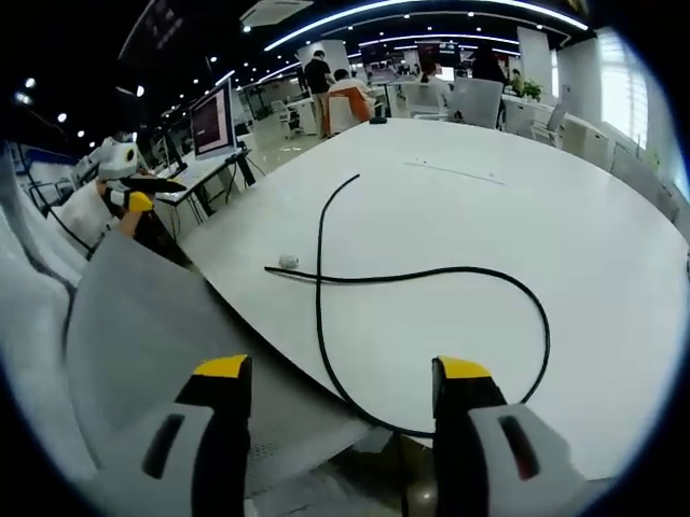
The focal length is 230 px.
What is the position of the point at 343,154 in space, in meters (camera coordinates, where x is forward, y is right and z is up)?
(0.739, -0.006, 0.368)

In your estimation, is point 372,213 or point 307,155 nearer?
point 372,213

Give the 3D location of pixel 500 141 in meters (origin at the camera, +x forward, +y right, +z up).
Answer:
(0.656, 0.621, 0.469)

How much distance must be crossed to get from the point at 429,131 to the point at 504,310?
2.717 feet

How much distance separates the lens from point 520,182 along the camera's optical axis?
0.44 meters

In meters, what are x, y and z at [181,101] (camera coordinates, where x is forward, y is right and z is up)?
(2.847, -3.331, 3.216)

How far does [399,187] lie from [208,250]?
1.609 feet

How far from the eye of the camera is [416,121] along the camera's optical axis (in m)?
0.96

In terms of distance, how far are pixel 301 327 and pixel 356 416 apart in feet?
0.47

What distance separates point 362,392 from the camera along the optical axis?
0.22 m

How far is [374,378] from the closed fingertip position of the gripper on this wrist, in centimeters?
13.3

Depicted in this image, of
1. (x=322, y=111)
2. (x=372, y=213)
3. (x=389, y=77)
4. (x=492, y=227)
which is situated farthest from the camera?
(x=322, y=111)

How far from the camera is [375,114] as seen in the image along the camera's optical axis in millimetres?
2343

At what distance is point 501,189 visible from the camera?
16.92 inches

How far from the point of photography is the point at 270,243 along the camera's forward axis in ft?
1.49

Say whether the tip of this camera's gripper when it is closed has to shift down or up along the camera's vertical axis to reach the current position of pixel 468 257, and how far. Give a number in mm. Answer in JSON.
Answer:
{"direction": "up", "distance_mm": 64}

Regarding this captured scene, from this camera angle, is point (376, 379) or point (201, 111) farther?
point (201, 111)

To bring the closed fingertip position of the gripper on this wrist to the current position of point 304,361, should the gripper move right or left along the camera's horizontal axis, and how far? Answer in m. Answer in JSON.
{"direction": "left", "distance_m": 0.055}

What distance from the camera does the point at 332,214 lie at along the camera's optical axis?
0.48 meters

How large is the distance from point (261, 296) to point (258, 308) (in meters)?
0.02

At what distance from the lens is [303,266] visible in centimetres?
38.5

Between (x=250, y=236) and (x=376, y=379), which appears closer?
(x=376, y=379)

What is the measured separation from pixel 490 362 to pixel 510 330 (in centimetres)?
5.5

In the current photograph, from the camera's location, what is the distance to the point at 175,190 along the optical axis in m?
0.30

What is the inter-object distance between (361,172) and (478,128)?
710 mm

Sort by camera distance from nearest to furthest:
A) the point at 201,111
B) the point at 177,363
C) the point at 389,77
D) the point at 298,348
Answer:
the point at 177,363 → the point at 298,348 → the point at 201,111 → the point at 389,77

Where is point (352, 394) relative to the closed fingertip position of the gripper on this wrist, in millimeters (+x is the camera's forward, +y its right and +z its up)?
(97, 4, -91)
